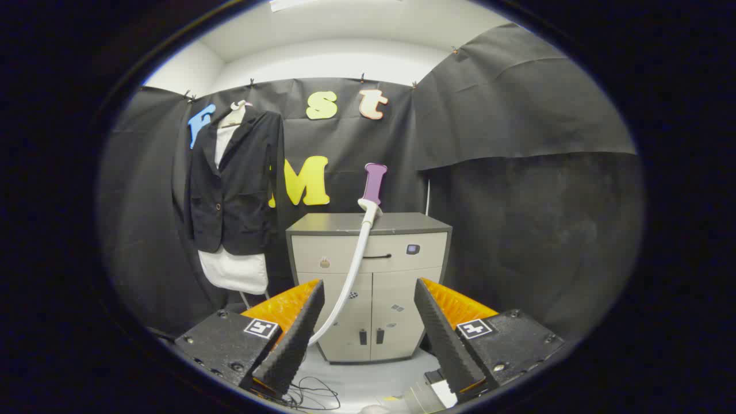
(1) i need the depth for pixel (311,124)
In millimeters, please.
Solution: ~955 millimeters
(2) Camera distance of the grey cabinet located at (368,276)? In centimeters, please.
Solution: ~57.8 centimeters
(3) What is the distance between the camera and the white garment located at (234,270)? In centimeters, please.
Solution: ~48.9 centimeters
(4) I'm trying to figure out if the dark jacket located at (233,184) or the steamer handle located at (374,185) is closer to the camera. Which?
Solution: the dark jacket
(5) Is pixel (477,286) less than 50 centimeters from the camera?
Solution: nope
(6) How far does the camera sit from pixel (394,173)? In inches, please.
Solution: ~43.4 inches
